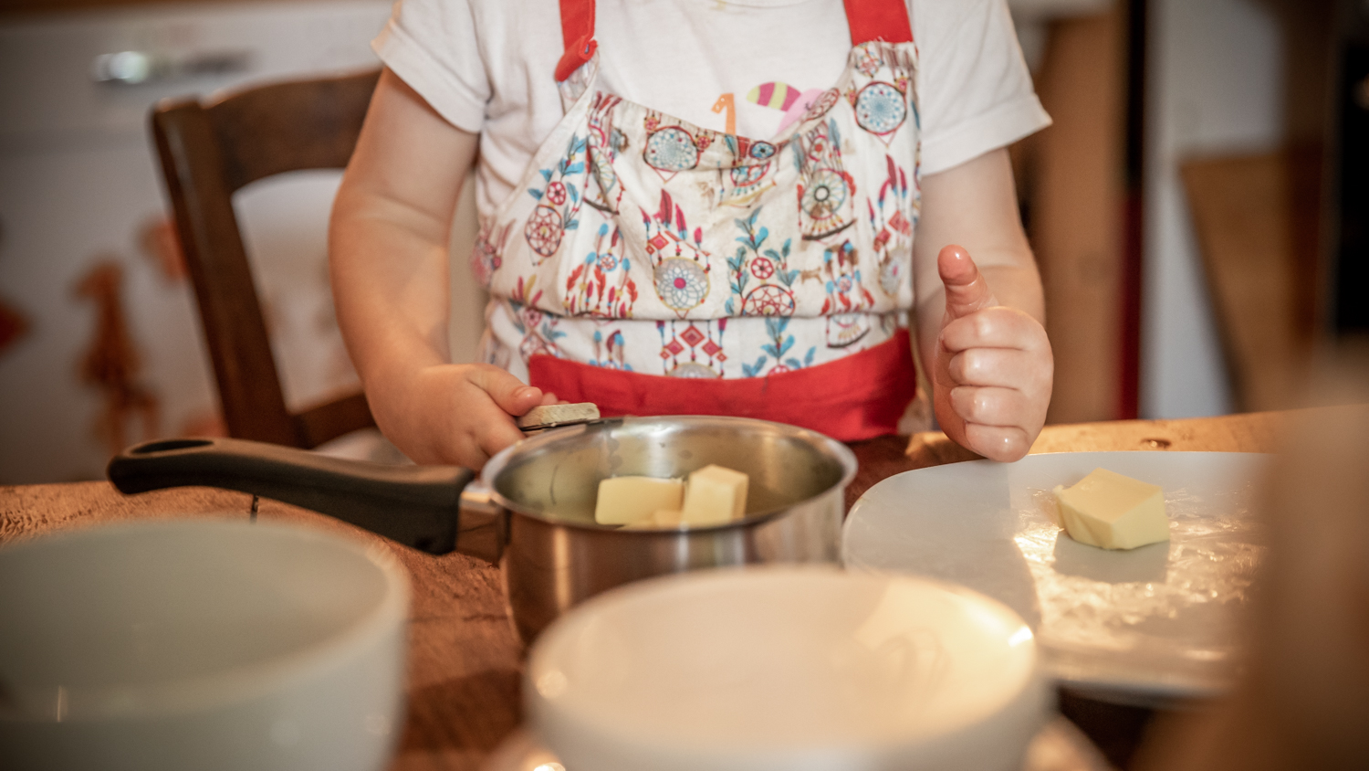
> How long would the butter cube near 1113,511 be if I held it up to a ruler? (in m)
Around 0.053m.
